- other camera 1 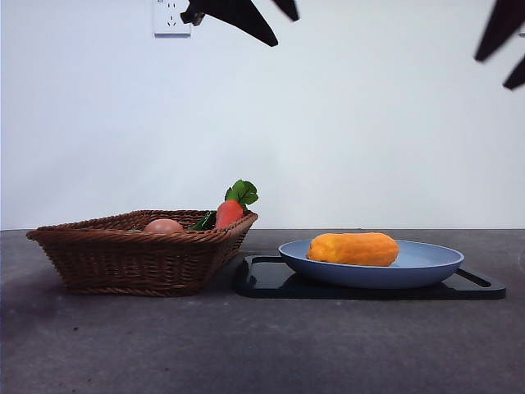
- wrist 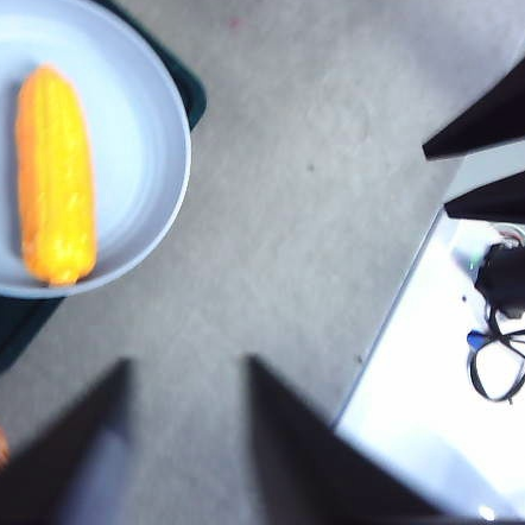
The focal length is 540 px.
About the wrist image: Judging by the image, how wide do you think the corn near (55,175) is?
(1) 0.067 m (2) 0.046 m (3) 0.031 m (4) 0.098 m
2

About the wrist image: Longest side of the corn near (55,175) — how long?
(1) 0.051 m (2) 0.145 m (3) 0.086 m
2

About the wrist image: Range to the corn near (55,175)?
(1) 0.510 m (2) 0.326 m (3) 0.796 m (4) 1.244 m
2

